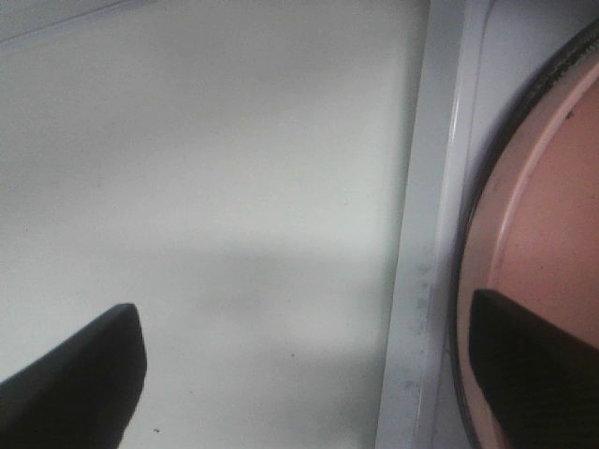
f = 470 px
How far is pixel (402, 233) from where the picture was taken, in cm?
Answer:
The camera is 19.1cm from pixel (402, 233).
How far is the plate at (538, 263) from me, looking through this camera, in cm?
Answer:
Close to 16.6cm.
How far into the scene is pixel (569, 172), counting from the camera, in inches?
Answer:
6.5in, roughly.
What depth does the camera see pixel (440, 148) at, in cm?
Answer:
Maybe 17.2cm.
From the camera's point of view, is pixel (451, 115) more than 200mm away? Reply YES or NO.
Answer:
NO
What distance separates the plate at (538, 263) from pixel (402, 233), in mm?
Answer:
Approximately 50mm.
